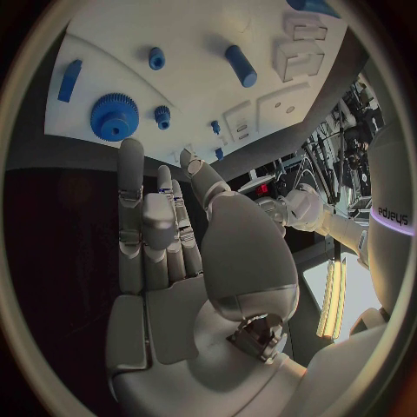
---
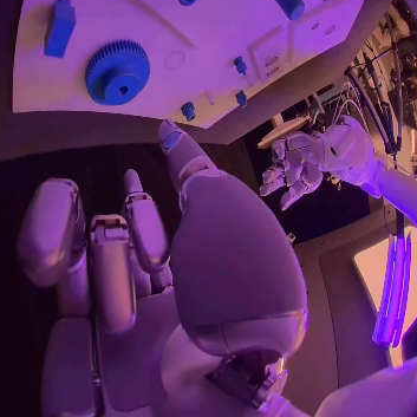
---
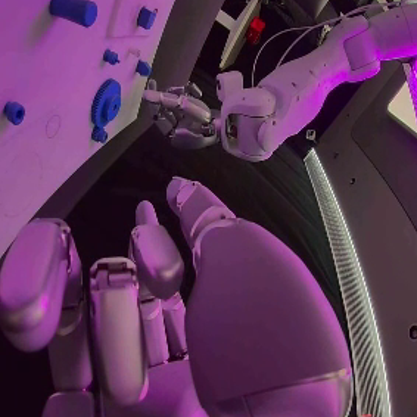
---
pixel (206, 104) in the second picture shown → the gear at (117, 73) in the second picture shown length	20 cm
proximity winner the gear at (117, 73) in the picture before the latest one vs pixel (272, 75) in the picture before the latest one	the gear at (117, 73) in the picture before the latest one
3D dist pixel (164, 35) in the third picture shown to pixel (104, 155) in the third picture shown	22 cm
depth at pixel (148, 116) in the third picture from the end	13 cm
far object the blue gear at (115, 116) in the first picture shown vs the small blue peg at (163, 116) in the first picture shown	the small blue peg
